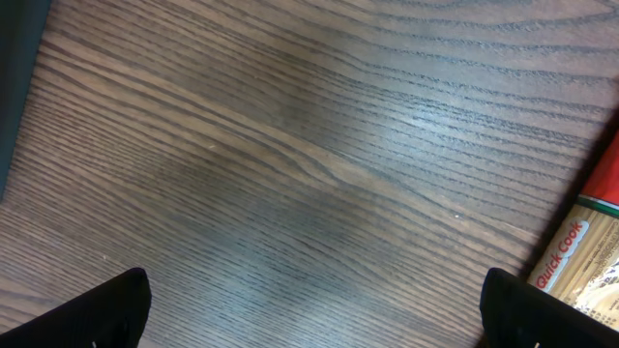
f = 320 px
How far is point (229, 120) from where the picture was taken?
[a] 29.4 inches [b] 14.4 inches [c] 7.1 inches
-> c
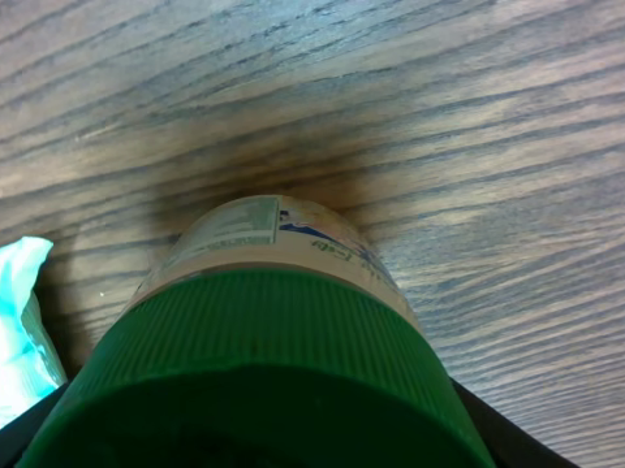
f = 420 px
How far is point (610, 206) from where the picture was taken?
[a] 3.0 inches [b] 5.1 inches
-> b
